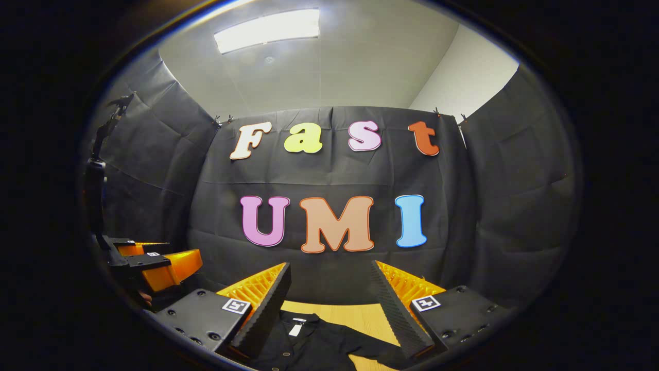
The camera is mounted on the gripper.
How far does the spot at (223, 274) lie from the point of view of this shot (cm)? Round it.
77 cm
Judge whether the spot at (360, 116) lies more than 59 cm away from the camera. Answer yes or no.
Yes
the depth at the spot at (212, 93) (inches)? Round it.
56 in
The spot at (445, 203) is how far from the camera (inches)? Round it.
29 in
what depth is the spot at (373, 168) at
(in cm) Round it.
85 cm
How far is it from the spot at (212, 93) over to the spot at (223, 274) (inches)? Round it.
97 in
